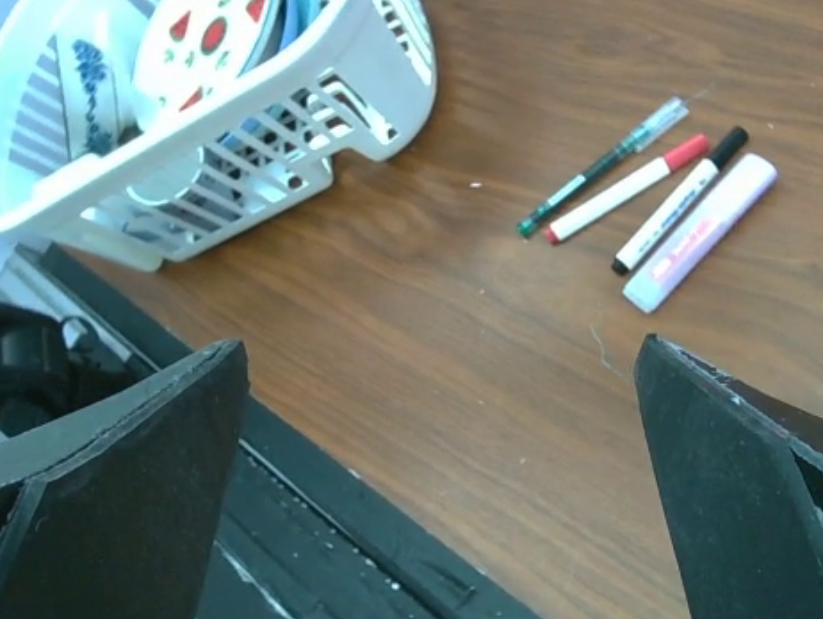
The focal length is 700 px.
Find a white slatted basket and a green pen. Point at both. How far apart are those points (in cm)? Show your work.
White slatted basket: at (350, 84), depth ≈ 48.5 cm
Green pen: at (674, 107), depth ≈ 48.5 cm
Difference in the image plane ≈ 22.5 cm
Depth difference = 48.5 - 48.5 = 0.0 cm
Total distance = sqrt(difference in the image plane^2 + depth difference^2) = sqrt(22.5^2 + 0.0^2) = 22.5 cm
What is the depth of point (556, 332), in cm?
46.3
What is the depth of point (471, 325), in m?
0.493
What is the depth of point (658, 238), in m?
0.452
